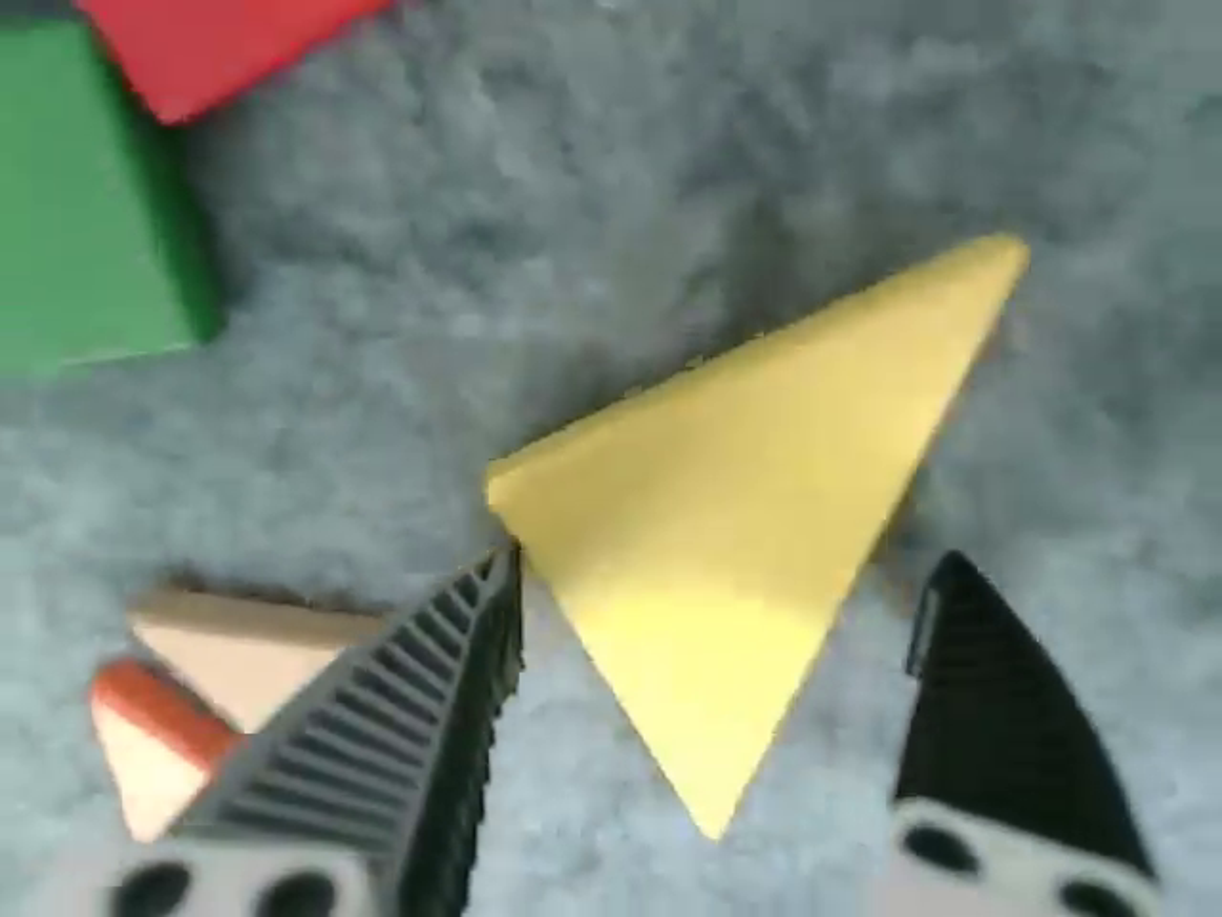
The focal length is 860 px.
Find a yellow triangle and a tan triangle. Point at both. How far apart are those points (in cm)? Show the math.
Yellow triangle: at (701, 520), depth ≈ 11.1 cm
Tan triangle: at (243, 654), depth ≈ 12.3 cm
Difference across the image ≈ 6.7 cm
Depth difference = 12.3 - 11.1 = 1.2 cm
Distance = sqrt(difference across the image^2 + depth difference^2) = sqrt(6.7^2 + 1.2^2) = 6.8 cm
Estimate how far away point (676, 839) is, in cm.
15.1
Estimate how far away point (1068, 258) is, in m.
0.105
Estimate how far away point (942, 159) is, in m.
0.101
